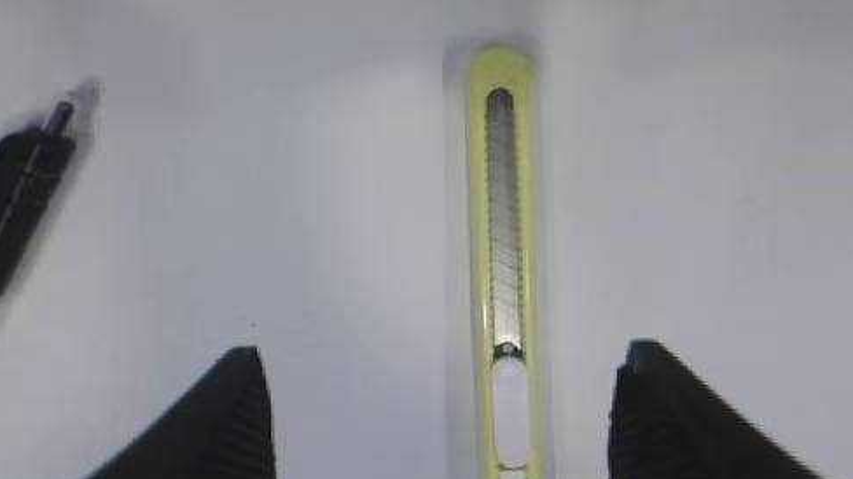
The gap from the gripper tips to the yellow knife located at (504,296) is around 89 mm.
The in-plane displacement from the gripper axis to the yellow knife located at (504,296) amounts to 18 mm to the right and 37 mm down.
